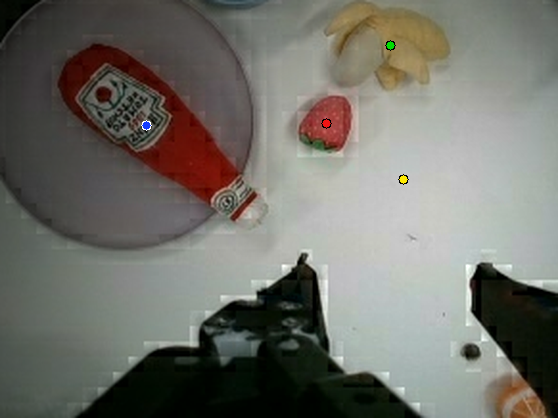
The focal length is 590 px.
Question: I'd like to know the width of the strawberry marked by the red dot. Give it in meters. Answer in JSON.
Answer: {"estimate_m": 0.043}

